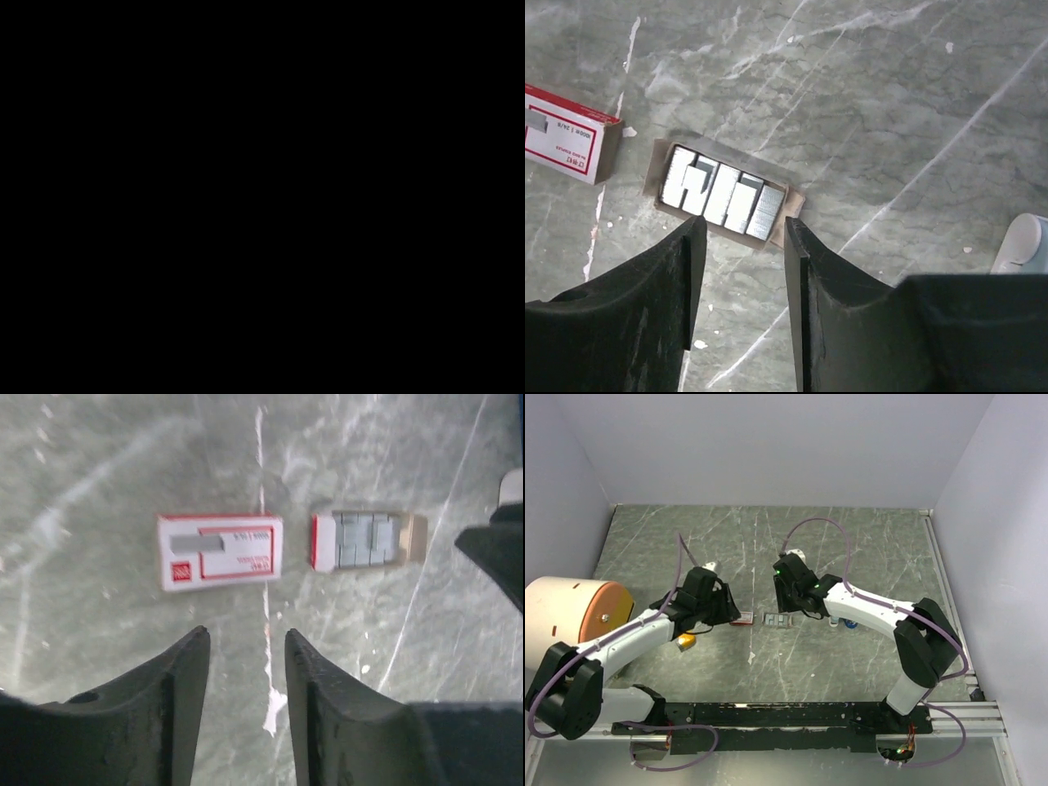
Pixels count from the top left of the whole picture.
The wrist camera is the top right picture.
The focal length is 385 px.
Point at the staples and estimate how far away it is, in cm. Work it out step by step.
Position in the image: (722, 193)
Opposite edges: (711, 222), (730, 168)
Size in the image = √((730 - 711)² + (222 - 168)²) = 57 px
True size ≈ 3.5 cm
Distance = focal length × true size / size in the image = 385 × 3.5 / 57 = 23.6 cm
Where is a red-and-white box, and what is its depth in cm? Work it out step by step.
Position in the image: (554, 130)
Opposite edges: (541, 163), (567, 98)
Size in the image = √((567 - 541)² + (163 - 98)²) = 70 px
True size ≈ 4.0 cm
Distance = focal length × true size / size in the image = 385 × 4.0 / 70 = 22.0 cm
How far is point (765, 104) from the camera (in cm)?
20.9
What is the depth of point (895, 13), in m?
0.190
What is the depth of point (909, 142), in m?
0.203
